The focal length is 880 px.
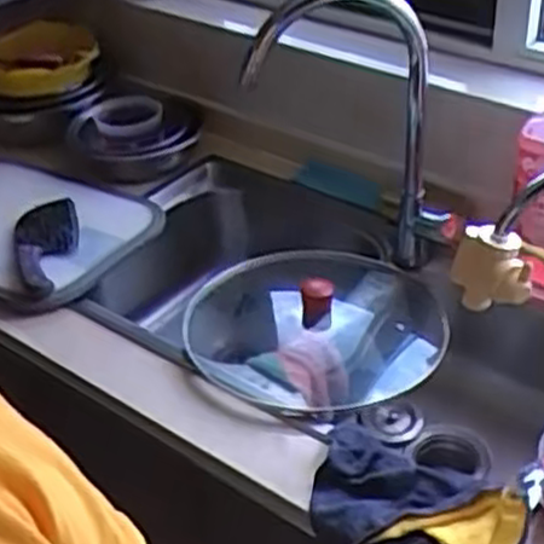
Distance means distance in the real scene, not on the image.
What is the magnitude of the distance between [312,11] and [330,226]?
11.96 inches

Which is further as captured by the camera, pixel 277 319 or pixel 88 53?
pixel 88 53

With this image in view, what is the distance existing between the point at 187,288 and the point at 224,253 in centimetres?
9.2

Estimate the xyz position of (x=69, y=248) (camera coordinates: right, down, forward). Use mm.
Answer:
(-270, -31, 1197)

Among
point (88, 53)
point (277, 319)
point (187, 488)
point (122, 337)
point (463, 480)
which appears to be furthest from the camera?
point (88, 53)

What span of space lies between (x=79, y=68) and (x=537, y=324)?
781mm

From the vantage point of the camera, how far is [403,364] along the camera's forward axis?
1.123 metres

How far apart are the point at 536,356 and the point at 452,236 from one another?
0.199 metres

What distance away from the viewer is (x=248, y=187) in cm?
134.9

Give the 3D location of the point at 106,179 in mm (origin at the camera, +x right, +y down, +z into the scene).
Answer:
(-243, -136, 1324)

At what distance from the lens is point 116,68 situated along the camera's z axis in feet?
4.913

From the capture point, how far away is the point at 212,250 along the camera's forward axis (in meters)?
1.396

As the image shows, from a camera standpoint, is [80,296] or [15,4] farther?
[15,4]

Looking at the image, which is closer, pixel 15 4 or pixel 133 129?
pixel 133 129

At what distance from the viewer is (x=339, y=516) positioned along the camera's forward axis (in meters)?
0.841

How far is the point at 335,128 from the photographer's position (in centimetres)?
130.7

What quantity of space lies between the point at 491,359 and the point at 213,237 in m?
0.472

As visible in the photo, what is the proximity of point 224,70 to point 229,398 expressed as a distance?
23.58 inches

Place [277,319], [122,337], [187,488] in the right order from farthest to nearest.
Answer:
1. [277,319]
2. [122,337]
3. [187,488]

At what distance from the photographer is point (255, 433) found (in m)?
0.933

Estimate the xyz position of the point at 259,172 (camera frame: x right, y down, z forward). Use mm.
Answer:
(-18, -149, 1337)

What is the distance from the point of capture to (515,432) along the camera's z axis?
3.717 ft

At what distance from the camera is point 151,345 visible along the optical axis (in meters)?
1.050
